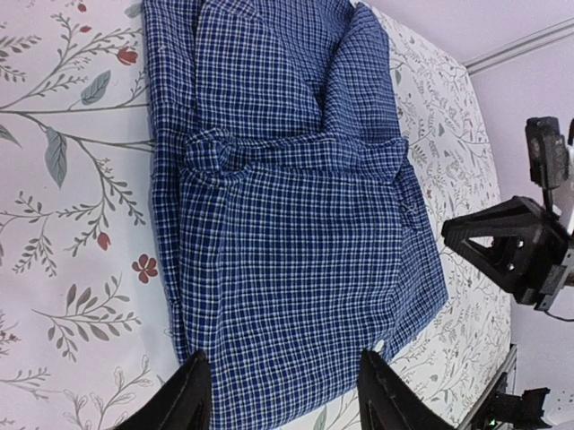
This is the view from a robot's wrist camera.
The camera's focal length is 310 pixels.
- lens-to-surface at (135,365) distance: 6.3 inches
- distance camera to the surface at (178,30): 7.7 inches
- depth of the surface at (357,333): 8.6 inches
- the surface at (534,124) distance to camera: 6.8 inches
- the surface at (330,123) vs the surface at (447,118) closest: the surface at (330,123)
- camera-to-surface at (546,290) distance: 6.9 inches
